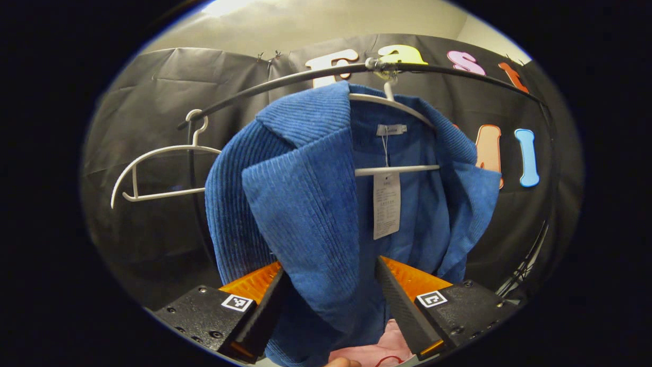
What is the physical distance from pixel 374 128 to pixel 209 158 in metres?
0.603

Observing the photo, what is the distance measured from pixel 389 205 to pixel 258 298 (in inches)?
6.64

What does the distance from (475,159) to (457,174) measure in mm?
38

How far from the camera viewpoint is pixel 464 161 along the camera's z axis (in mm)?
173

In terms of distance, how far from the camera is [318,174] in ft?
0.316

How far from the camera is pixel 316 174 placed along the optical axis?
0.315ft

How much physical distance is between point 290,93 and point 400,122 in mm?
753

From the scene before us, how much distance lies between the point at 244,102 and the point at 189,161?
601 millimetres

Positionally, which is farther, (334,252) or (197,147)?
(197,147)

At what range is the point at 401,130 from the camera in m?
0.199

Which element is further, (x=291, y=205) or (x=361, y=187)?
(x=361, y=187)

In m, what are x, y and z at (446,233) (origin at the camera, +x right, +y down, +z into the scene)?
(0.186, 0.088, 0.206)

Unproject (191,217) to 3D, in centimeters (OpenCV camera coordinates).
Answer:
(-48.4, 13.5, 45.8)

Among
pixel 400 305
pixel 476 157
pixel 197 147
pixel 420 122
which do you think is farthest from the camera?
pixel 197 147

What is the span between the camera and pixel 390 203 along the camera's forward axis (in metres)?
0.189

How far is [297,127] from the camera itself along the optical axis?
0.337 feet

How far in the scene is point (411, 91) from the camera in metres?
0.512

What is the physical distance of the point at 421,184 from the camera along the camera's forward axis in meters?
0.212

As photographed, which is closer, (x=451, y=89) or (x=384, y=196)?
(x=384, y=196)

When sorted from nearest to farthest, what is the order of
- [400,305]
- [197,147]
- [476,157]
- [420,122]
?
[400,305], [476,157], [420,122], [197,147]

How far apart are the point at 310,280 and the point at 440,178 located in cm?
23.8

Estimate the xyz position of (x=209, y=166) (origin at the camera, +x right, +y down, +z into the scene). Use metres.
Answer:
(-0.438, -0.074, 0.525)

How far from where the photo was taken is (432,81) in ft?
1.518
